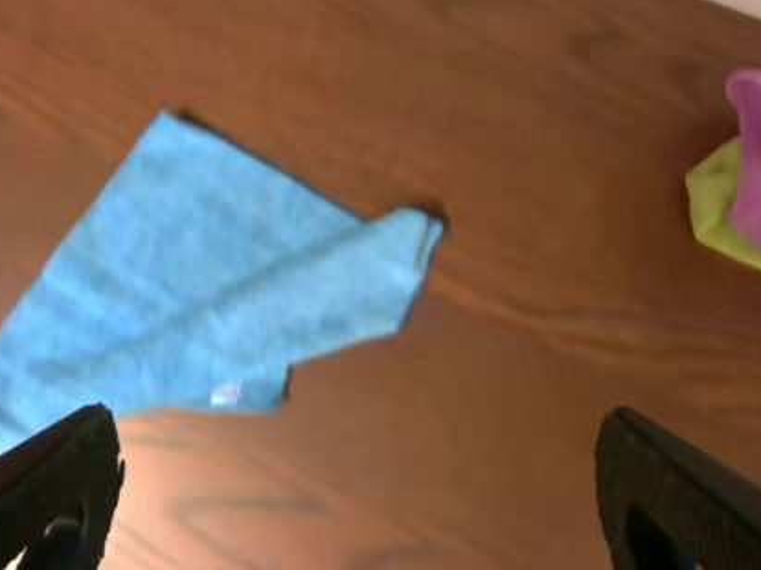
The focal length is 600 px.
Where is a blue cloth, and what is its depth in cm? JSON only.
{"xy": [217, 278], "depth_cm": 47.8}
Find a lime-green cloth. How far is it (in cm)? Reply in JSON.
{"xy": [712, 181], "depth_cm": 48.2}
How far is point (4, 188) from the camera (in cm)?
49.2
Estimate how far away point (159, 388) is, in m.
0.458
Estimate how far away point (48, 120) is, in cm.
50.4
